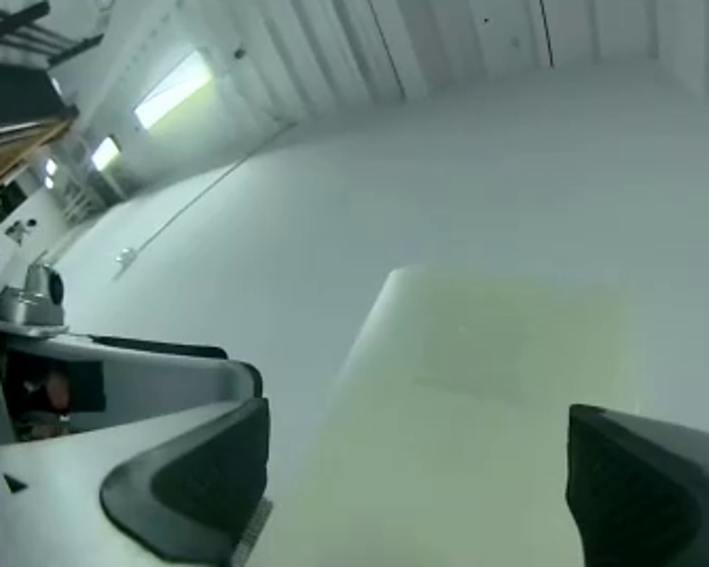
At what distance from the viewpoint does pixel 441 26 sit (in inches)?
42.33

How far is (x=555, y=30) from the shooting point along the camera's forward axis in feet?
2.815

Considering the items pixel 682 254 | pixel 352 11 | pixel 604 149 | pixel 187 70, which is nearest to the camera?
pixel 682 254

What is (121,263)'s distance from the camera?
131.2 cm

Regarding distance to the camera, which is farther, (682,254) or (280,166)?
(280,166)

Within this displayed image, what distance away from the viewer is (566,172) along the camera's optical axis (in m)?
0.533

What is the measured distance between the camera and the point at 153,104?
186.6 cm

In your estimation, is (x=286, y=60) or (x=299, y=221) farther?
(x=286, y=60)

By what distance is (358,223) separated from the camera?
728mm

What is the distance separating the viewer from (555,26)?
84.6 centimetres

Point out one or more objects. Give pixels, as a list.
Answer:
- board (439, 525)

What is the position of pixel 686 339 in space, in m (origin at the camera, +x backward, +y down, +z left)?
(-0.255, 0.083, -0.381)

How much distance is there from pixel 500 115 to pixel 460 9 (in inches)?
24.86

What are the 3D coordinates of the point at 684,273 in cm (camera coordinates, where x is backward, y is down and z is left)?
(-29.2, 0.3, -43.6)

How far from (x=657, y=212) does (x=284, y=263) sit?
75.2cm

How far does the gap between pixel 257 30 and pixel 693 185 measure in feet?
6.785

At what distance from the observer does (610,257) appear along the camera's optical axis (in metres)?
0.374

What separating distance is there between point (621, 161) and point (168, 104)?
2.369m
